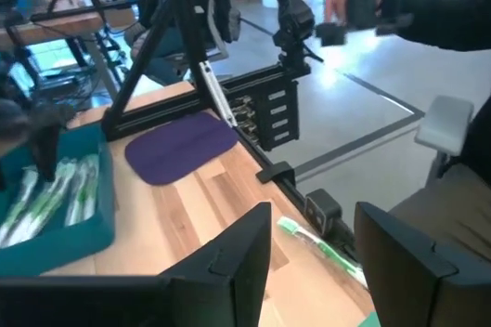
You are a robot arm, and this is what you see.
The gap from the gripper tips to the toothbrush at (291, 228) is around 31 centimeters.
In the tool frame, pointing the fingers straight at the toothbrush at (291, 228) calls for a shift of 1 centimeter to the left and 17 centimeters down.
